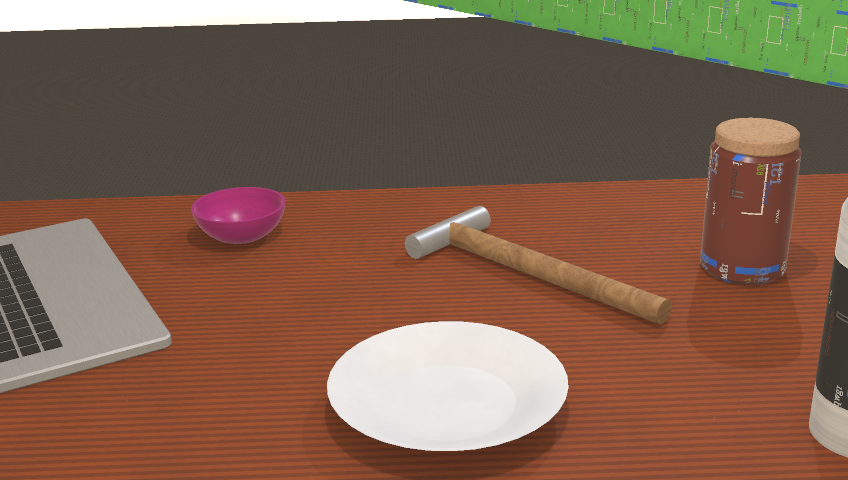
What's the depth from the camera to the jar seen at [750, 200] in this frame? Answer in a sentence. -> That's 101 centimeters.
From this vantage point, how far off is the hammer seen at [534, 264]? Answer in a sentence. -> It's roughly 106 centimeters from the lens.
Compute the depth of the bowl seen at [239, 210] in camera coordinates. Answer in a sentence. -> It's 122 centimeters away.
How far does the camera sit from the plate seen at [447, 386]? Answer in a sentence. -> Its depth is about 89 centimeters.
